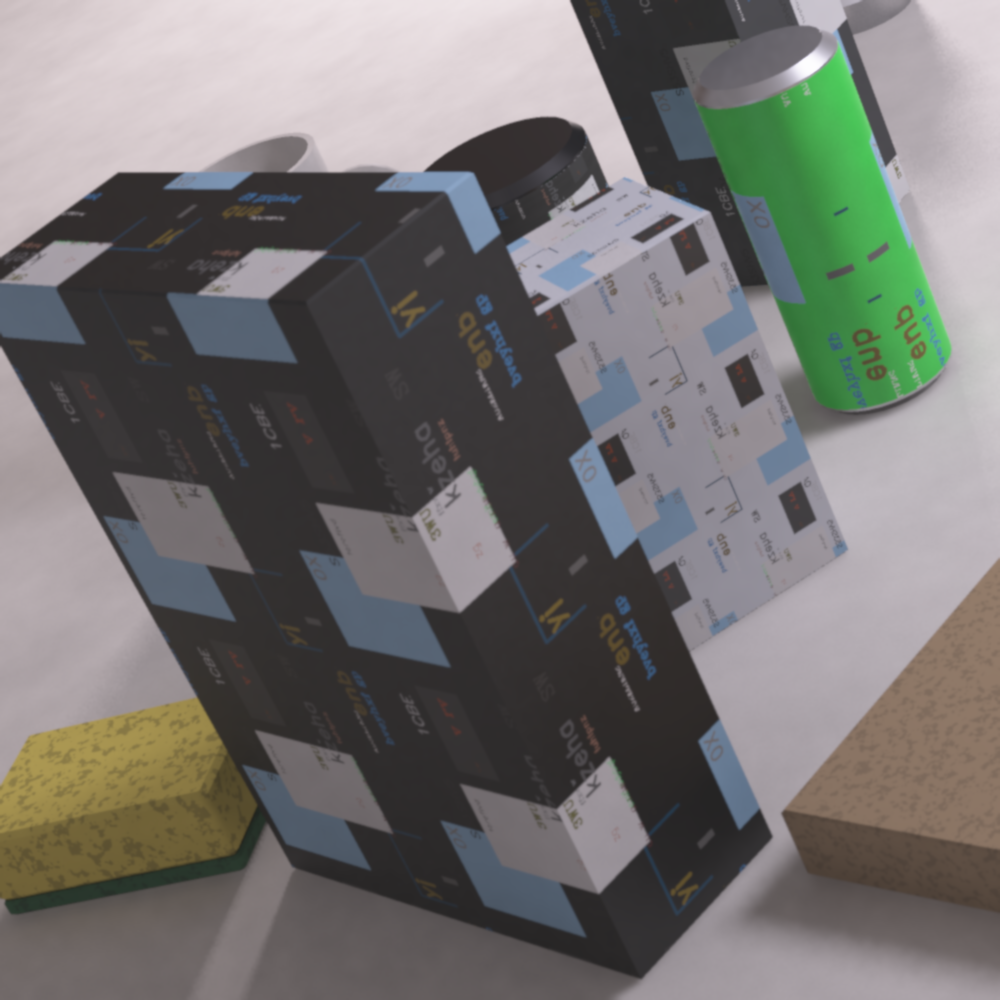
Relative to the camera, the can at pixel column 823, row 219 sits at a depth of 0.927 m.
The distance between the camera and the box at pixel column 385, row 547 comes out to 0.697 m.
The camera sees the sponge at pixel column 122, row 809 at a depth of 0.877 m.
